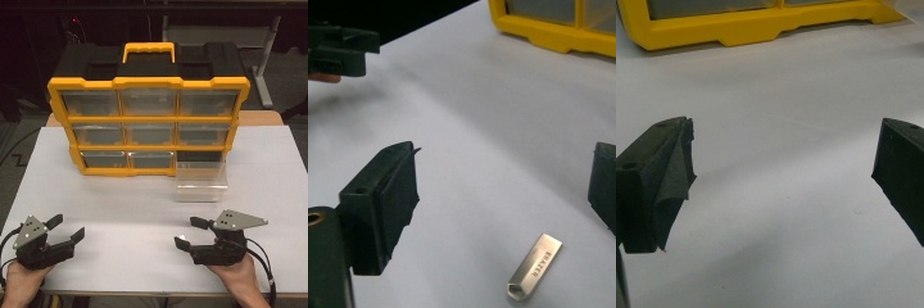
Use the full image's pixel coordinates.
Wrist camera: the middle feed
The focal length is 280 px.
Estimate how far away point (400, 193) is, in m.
0.085
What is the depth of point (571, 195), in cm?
17.3
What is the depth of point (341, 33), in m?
0.300
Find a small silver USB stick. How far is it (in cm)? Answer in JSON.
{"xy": [535, 266], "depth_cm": 14.6}
